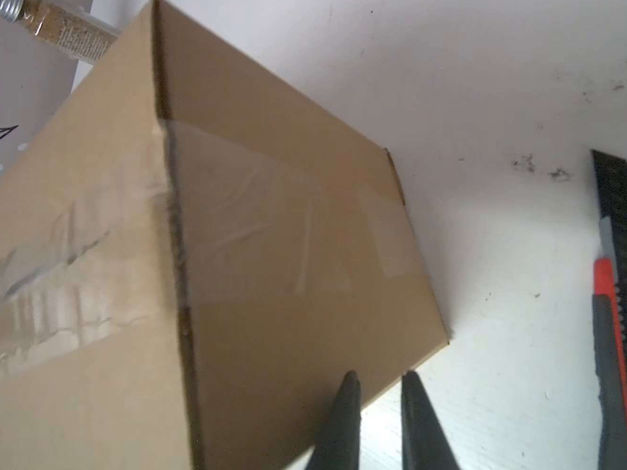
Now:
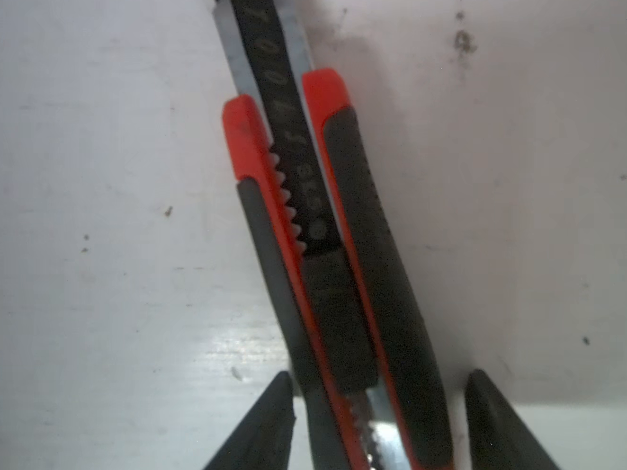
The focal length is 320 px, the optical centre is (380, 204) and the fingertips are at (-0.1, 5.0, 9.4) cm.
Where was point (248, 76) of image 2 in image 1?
[611, 251]
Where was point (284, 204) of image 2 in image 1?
[617, 312]
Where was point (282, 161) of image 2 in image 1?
[620, 292]
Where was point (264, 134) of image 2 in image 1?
[613, 277]
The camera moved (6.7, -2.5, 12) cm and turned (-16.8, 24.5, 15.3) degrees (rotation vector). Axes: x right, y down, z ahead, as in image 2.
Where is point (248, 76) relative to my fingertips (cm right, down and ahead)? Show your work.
In image 1: (611, 251)
Lens distortion: small
Corrected for the turn = (611, 251) rotated by (16.8, -24.5, -15.3) degrees = (439, 120)
Shift in x = 439 − 248 = 191 px
Pixels from centre = 439 − 380 = 59 px
Depth = (focal length × move right − pixels from centre × move ahead) / shift = (320 × 6.7 − 59 × 12) / 191 = (2144 − 708) / 191 = 1436 / 191 = 7.5 cm
Right of the camera ≈ -3.1 cm
Down from the camera ≈ -2.8 cm
From the fingertips = (right, down, depth) − fingertips = (-3.1, -2.8, 7.5) − (-0.1, 5.0, 9.4) = (-3.0, -7.8, -1.9) cm
Between the fingers? no
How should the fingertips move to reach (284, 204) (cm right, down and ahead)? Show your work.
In image 1: (617, 312)
Lens distortion: small
Corrected for the turn = (617, 312) rotated by (16.8, -24.5, -15.3) degrees = (449, 168)
Shift in x = 449 − 284 = 165 px
Pixels from centre = 449 − 380 = 69 px
Depth = (focal length × move right − pixels from centre × move ahead) / shift = (320 × 6.7 − 69 × 12) / 165 = (2144 − 828) / 165 = 1316 / 165 = 8.0 cm
Right of the camera = (x − centre x) × depth / focal length = (284 − 380) × 8.0 / 320 = -2.4 cm
Down from the camera = (y − centre y) × depth / focal length = (204 − 204) × 8.0 / 320 = 0.0 cm
From the fingertips = (right, down, depth) − fingertips = (-2.4, 0.0, 8.0) − (-0.1, 5.0, 9.4) = (-2.3, -5.0, -1.4) cm
Between the fingers? no
